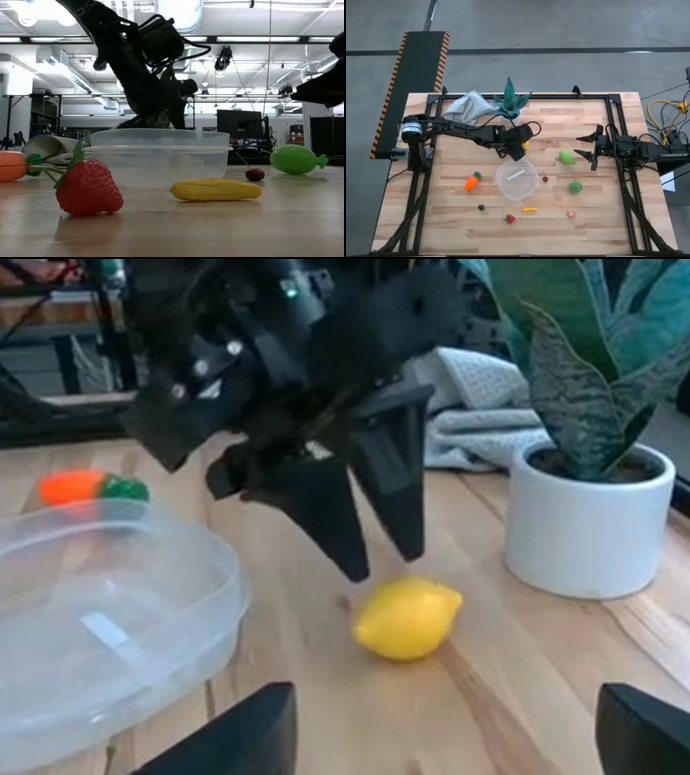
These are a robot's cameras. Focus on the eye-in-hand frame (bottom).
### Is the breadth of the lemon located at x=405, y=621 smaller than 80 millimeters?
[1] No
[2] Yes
[2]

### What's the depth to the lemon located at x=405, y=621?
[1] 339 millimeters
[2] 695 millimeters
[1]

